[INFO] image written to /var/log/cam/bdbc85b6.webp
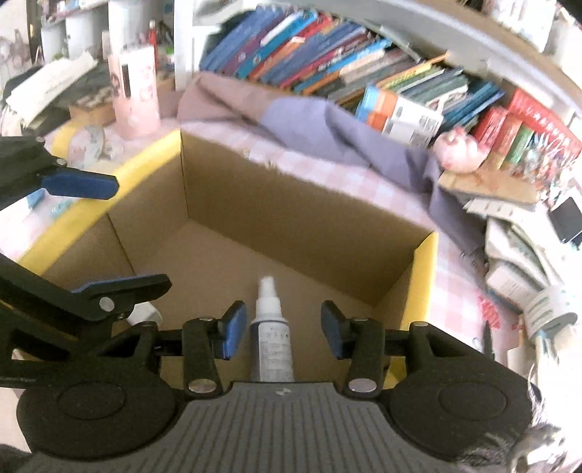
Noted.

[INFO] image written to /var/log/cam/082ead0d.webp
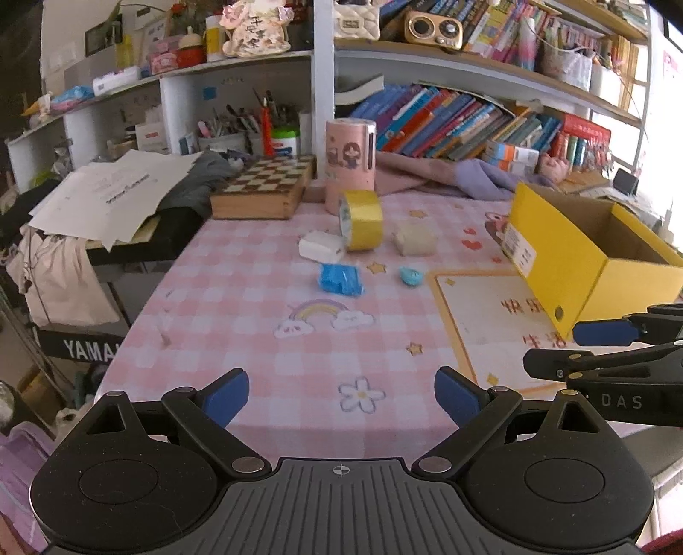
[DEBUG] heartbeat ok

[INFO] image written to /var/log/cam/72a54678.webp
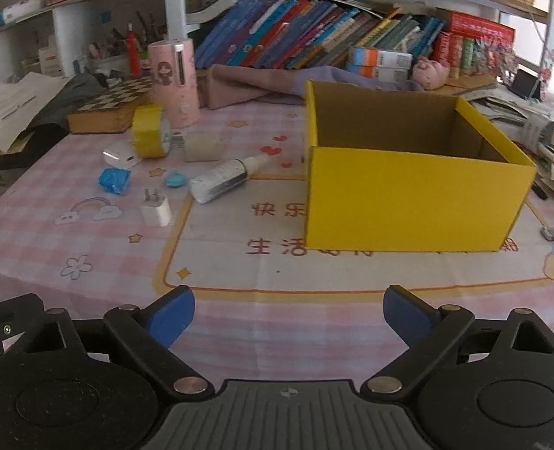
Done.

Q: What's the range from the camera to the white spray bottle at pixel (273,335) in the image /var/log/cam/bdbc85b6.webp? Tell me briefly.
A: About 203 millimetres.
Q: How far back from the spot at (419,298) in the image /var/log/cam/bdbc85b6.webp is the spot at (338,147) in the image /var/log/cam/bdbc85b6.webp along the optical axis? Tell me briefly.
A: Approximately 277 millimetres.
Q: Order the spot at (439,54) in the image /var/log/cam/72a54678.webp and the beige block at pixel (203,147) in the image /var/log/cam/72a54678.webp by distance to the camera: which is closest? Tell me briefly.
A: The beige block at pixel (203,147) in the image /var/log/cam/72a54678.webp, it seems.
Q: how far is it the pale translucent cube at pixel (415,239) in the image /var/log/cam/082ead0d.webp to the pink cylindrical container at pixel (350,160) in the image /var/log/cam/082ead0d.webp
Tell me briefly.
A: Roughly 168 millimetres in a straight line.
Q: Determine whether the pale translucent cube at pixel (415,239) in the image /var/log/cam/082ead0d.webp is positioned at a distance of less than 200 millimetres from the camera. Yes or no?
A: No.
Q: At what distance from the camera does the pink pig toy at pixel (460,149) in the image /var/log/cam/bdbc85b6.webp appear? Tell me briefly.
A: Depth: 353 millimetres.
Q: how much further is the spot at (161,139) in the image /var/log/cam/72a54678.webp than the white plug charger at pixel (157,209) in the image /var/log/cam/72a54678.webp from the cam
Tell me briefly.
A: Around 97 millimetres deeper.
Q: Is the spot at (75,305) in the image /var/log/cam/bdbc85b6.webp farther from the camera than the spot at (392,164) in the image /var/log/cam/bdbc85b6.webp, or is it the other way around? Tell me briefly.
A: The spot at (392,164) in the image /var/log/cam/bdbc85b6.webp sits farther back.
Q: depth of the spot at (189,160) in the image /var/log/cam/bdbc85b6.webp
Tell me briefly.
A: About 240 millimetres.
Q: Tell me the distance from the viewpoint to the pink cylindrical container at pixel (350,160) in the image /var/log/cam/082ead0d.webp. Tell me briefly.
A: Around 476 millimetres.
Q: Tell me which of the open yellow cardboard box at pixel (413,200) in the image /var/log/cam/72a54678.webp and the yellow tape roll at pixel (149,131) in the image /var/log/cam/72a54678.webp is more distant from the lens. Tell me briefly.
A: The yellow tape roll lies farther out.
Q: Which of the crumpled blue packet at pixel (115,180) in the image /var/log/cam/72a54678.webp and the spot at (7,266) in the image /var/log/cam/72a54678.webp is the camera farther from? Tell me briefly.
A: The crumpled blue packet at pixel (115,180) in the image /var/log/cam/72a54678.webp is deeper.
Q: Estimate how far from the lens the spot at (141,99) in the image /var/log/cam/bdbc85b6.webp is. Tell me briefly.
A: Maybe 367 millimetres.
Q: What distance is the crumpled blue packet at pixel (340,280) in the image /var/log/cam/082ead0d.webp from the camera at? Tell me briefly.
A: About 369 millimetres from the camera.
